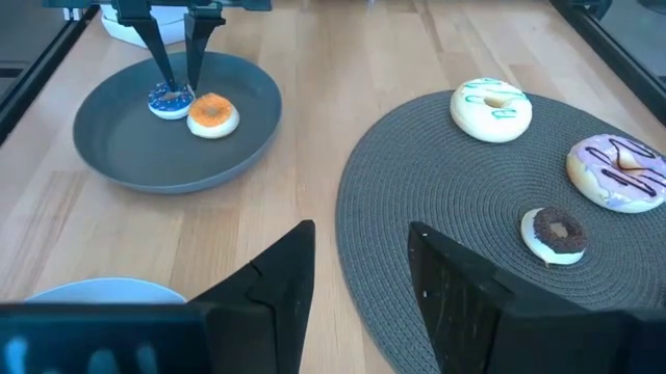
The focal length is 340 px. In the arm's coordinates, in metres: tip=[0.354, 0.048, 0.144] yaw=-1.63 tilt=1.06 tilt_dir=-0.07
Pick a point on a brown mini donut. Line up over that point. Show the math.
Brown mini donut: at (554, 231)
Spot straight below the gripper: (341, 360)
Gap right in the image: about 0.174 m
Gap up in the image: about 0.094 m
Image right, in the arm's axes = (cos(yaw), sin(yaw)) = (cos(-1.63), sin(-1.63)) = (-0.059, -0.998)
Image up, in the arm's axes = (-sin(yaw), cos(yaw)) = (0.998, -0.059)
Move = gap right * image right + gap up * image up = 0.174 * (-0.059, -0.998) + 0.094 * (0.998, -0.059) = (0.084, -0.179) m
Target = tip + move = (0.354, 0.048) + (0.084, -0.179) = (0.438, -0.131) m
Length of the move = sqrt(0.084^2 + (-0.179)^2) = 0.198 m
Lined up before the move (within 0.02 m)? 0.198 >= 0.02, so no
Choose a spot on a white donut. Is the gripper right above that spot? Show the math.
White donut: at (489, 108)
Spot straight below the gripper: (341, 360)
Gap right in the image: about 0.153 m
Gap up in the image: about 0.231 m
Image right, in the arm's axes = (cos(yaw), sin(yaw)) = (cos(-1.63), sin(-1.63)) = (-0.059, -0.998)
Image up, in the arm's axes = (-sin(yaw), cos(yaw)) = (0.998, -0.059)
Move = gap right * image right + gap up * image up = 0.153 * (-0.059, -0.998) + 0.231 * (0.998, -0.059) = (0.222, -0.166) m
Target = tip + move = (0.354, 0.048) + (0.222, -0.166) = (0.576, -0.118) m
Length of the move = sqrt(0.222^2 + (-0.166)^2) = 0.277 m
Lined up (within 0.02 m)? 0.277 >= 0.02, so no
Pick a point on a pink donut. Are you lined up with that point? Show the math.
Pink donut: at (621, 168)
Spot straight below the gripper: (341, 360)
Gap right in the image: about 0.258 m
Gap up in the image: about 0.158 m
Image right, in the arm's axes = (cos(yaw), sin(yaw)) = (cos(-1.63), sin(-1.63)) = (-0.059, -0.998)
Image up, in the arm's axes = (-sin(yaw), cos(yaw)) = (0.998, -0.059)
Move = gap right * image right + gap up * image up = 0.258 * (-0.059, -0.998) + 0.158 * (0.998, -0.059) = (0.142, -0.267) m
Target = tip + move = (0.354, 0.048) + (0.142, -0.267) = (0.496, -0.219) m
Length of the move = sqrt(0.142^2 + (-0.267)^2) = 0.302 m
Lined up (within 0.02 m)? 0.302 >= 0.02, so no
